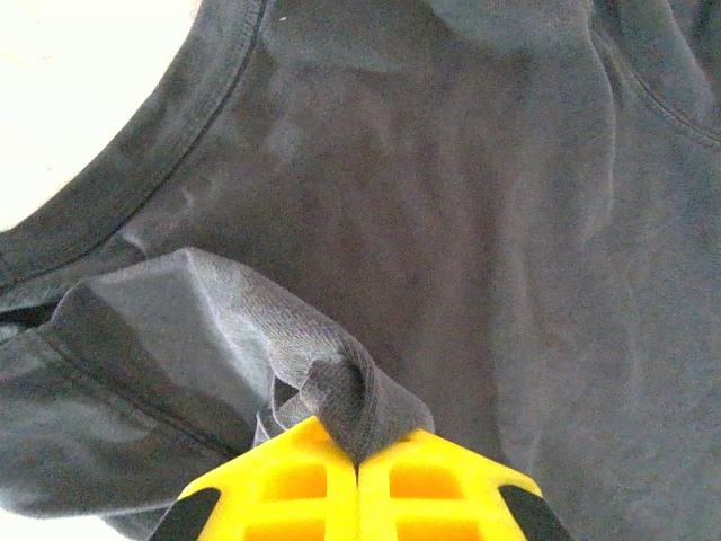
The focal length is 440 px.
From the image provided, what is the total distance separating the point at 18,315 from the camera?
0.178 metres

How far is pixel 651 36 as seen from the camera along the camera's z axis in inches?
9.13

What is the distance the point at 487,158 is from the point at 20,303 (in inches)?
8.56

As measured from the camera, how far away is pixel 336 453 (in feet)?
0.239

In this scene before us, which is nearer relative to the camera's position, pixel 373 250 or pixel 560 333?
pixel 373 250

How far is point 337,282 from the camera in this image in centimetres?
21.2

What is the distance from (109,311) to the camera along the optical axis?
182mm

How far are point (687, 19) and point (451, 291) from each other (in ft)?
0.638

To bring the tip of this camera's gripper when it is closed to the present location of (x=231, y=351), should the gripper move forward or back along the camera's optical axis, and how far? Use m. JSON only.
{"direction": "forward", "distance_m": 0.097}

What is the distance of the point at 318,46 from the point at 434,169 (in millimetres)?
76

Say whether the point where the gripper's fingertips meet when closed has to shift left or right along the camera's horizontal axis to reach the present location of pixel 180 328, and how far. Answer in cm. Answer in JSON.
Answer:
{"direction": "left", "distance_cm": 7.5}

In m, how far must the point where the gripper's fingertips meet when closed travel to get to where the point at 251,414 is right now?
0.119

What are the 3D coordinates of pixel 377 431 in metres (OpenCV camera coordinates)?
(0.004, 0.028, 0.079)

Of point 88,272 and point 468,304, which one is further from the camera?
point 468,304

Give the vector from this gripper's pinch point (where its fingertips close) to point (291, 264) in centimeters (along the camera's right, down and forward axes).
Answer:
(-3.0, -3.9, 11.2)

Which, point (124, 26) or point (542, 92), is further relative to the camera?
point (542, 92)

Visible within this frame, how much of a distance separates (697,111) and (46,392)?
0.352 m

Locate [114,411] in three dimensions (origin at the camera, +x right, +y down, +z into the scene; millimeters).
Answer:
(-97, 57, 178)

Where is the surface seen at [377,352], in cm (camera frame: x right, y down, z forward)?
(1.2, 4.0, 22.3)

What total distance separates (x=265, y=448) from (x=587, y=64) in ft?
0.801

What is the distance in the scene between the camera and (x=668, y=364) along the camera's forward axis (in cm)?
27.6

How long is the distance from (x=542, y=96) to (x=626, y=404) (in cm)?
19.4

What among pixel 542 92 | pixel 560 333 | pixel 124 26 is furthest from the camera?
pixel 560 333

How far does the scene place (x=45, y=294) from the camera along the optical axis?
0.180 metres

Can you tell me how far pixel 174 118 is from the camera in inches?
7.17

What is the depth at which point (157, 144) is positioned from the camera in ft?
0.598

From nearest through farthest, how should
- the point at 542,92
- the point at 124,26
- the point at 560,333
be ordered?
the point at 124,26 → the point at 542,92 → the point at 560,333
